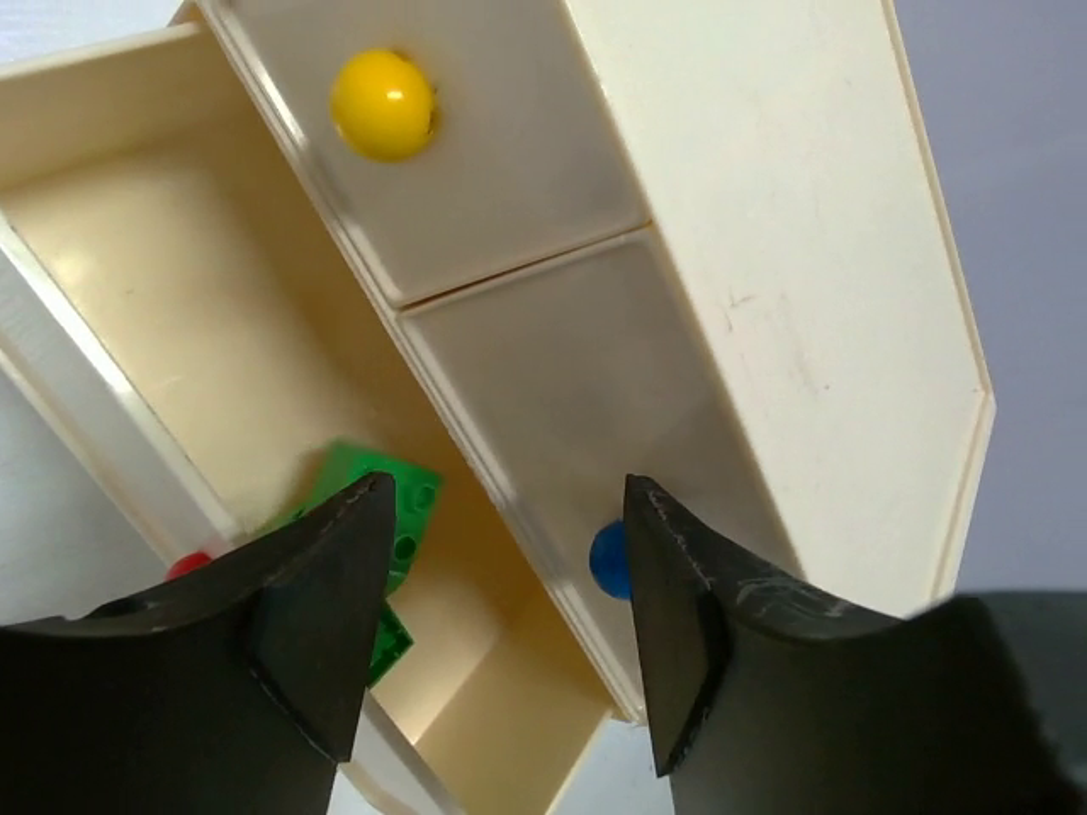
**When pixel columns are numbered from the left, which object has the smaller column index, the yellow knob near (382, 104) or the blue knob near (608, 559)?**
the yellow knob

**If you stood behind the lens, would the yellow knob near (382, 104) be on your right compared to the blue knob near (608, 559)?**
no

